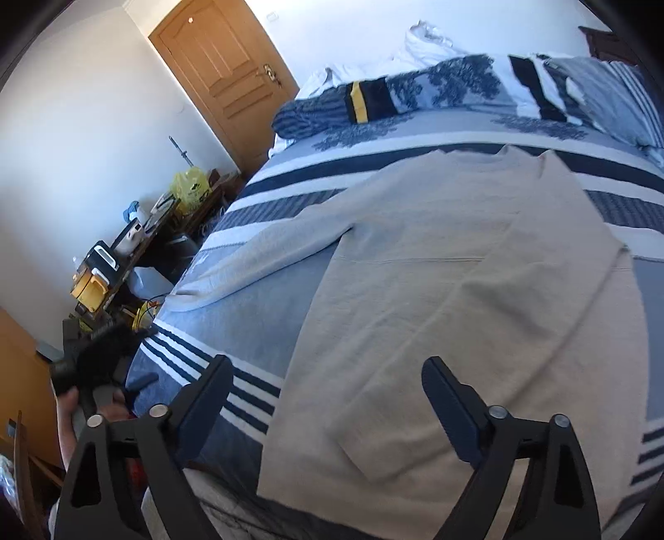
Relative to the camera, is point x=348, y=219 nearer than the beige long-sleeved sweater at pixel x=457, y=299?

No.

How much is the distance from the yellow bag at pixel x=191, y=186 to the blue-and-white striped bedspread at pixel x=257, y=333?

Approximately 134.2cm.

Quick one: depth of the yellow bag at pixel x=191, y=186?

Approximately 128.3cm.

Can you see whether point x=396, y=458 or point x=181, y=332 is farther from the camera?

Point x=181, y=332.

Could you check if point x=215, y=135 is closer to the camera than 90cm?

No.

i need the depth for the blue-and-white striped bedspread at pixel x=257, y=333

Approximately 35.6cm.

